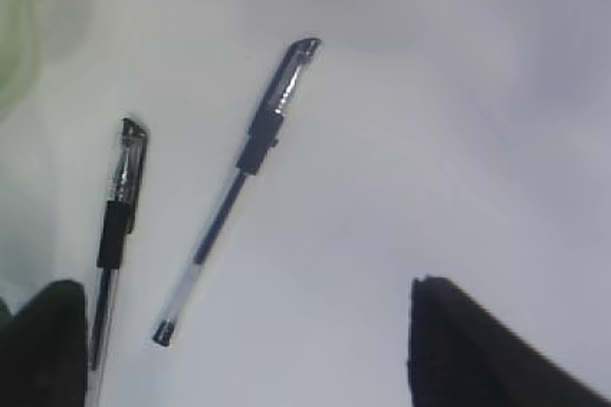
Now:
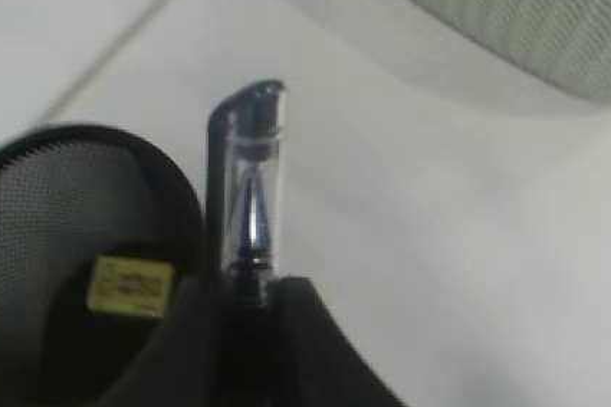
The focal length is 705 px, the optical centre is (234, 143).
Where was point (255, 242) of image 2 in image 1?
moved
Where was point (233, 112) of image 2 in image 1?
moved
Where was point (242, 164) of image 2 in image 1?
moved
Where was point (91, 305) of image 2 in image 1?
out of view
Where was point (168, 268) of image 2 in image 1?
out of view
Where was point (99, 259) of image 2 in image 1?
out of view
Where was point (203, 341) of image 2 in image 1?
on the gripper
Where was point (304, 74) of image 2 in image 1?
out of view
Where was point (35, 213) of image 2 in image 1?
out of view
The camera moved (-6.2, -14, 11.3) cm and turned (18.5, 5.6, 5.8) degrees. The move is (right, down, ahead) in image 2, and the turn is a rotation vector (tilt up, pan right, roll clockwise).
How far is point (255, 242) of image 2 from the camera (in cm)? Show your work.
In image 1: it moved, so can't triangulate
Estimated depth: about 11.4 cm
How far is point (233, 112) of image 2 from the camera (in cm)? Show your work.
In image 1: it moved, so can't triangulate
Estimated depth: about 11.1 cm
